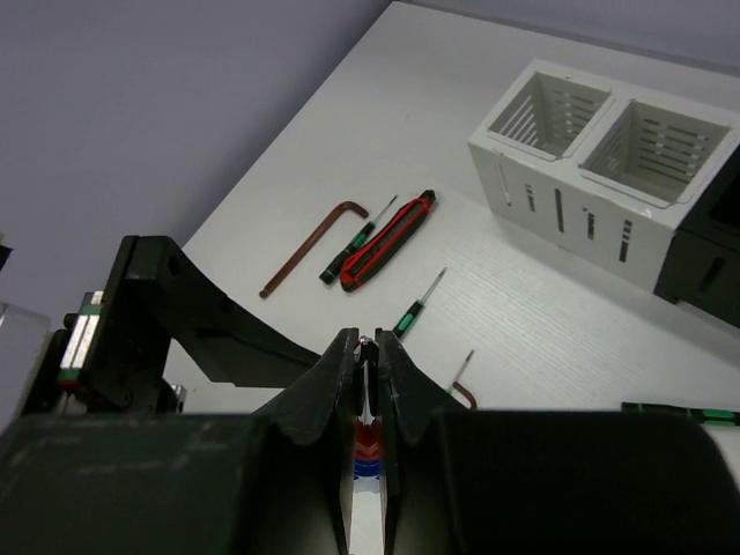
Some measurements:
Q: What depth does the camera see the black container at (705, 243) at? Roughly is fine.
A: 312 millimetres
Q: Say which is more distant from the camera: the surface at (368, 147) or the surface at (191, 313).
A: the surface at (368, 147)
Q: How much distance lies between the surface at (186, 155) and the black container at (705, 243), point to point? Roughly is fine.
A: 645 millimetres
